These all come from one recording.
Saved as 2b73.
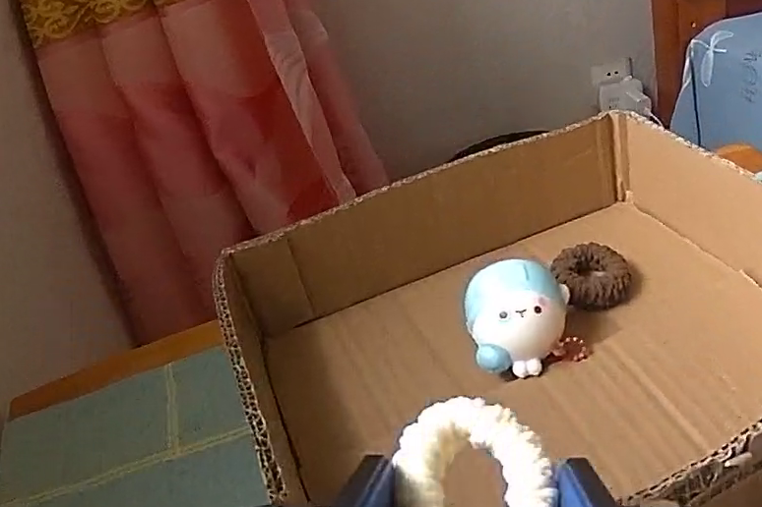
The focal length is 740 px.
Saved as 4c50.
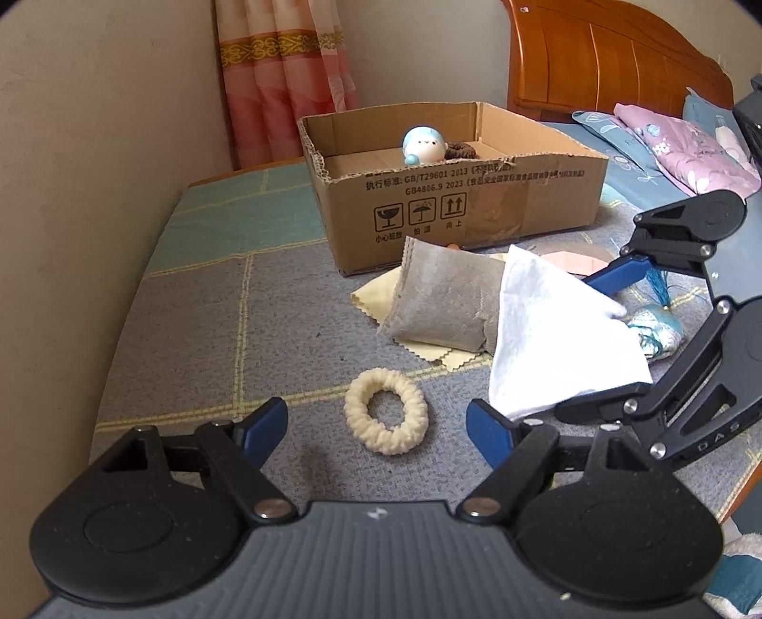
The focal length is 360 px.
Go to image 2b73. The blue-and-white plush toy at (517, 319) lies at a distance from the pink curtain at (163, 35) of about 22 inches.
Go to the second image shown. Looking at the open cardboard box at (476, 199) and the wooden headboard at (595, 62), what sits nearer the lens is the open cardboard box.
